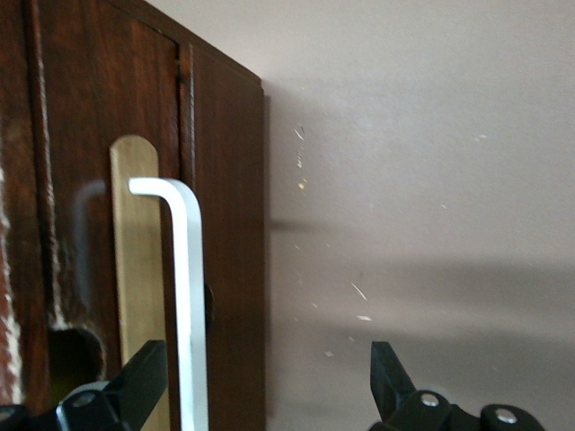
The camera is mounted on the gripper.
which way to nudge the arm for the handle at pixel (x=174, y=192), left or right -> left
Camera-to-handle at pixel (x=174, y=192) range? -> about 15.7 centimeters
